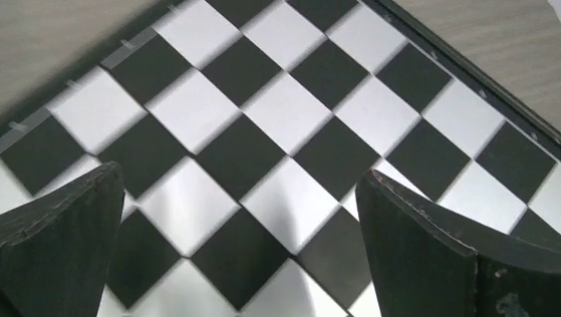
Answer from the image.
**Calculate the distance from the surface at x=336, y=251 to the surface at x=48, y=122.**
About 0.160 metres.

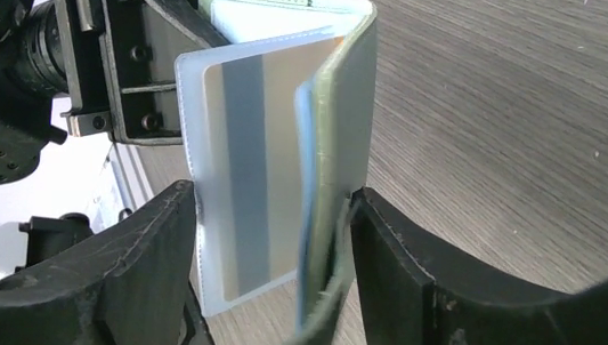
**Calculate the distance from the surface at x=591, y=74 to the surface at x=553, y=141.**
About 0.035 metres.

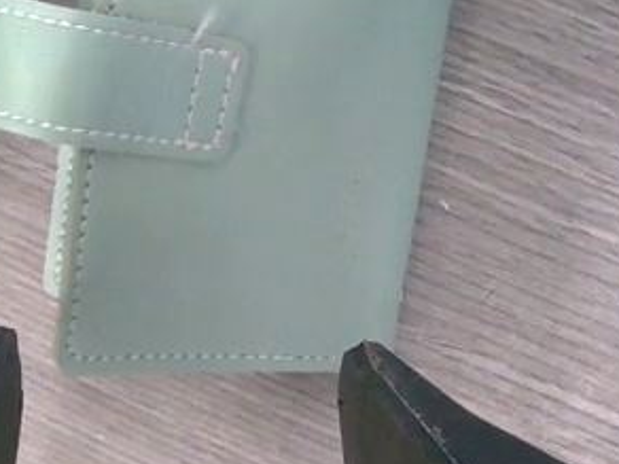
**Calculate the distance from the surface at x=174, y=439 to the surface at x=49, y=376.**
About 0.033 metres.

